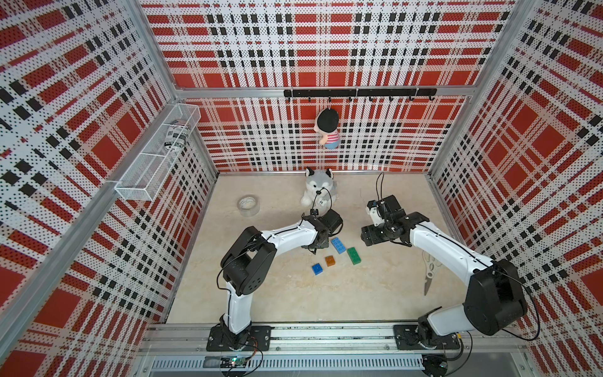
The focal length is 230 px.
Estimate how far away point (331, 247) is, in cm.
96.3
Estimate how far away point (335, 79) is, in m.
0.90
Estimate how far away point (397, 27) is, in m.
0.77
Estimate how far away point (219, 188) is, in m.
1.19
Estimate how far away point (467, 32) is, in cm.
77.5
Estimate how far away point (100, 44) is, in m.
0.62
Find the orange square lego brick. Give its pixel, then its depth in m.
(329, 260), 0.910 m
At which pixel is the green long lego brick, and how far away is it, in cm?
(352, 252), 93.9 cm
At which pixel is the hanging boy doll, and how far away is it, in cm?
(326, 123), 94.9 cm
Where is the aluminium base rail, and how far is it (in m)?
(186, 340), 0.762 m
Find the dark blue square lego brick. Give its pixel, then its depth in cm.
(317, 269), 88.5 cm
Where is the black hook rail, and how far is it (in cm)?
(329, 93), 90.0 cm
